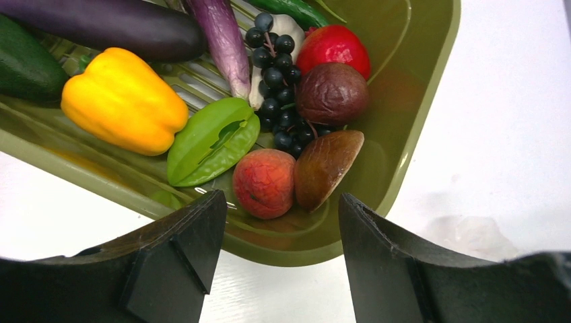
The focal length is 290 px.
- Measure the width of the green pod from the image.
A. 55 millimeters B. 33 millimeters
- A
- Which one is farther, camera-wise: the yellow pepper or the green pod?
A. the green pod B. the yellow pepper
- A
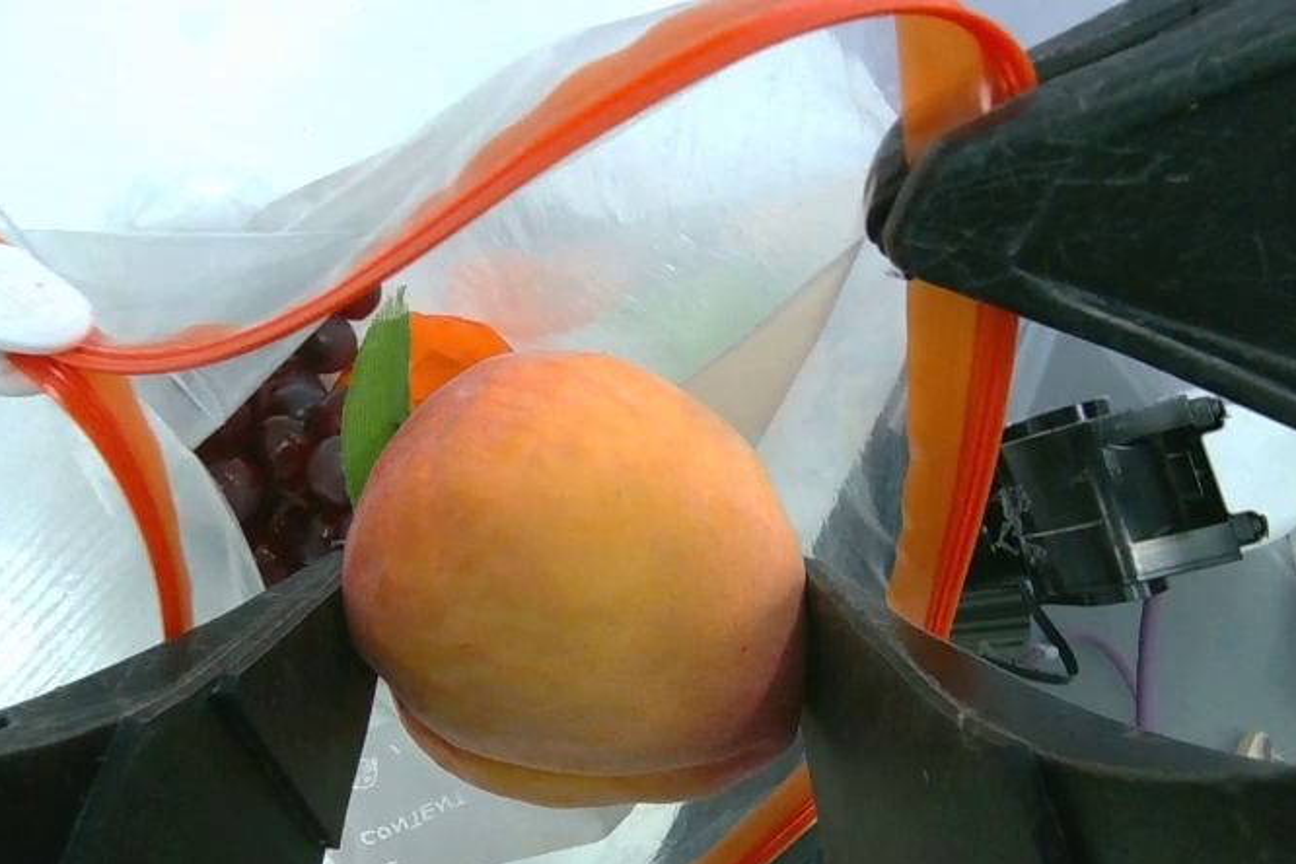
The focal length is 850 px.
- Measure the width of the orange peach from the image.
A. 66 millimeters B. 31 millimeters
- A
